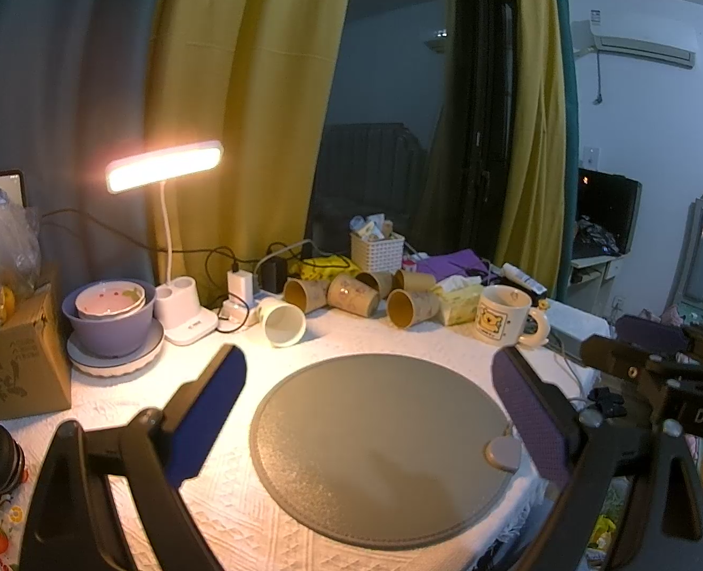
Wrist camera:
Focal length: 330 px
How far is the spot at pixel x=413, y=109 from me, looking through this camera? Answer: 112.4 centimetres.
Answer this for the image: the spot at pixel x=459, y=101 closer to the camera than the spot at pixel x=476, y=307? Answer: No.
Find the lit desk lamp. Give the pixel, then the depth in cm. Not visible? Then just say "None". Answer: x=164, y=164, 32.2 centimetres
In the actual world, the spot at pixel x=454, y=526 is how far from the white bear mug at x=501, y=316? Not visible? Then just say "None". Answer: 37.1 centimetres.
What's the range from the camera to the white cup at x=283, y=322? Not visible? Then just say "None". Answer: 52.0 centimetres.
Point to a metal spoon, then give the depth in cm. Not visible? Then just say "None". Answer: None
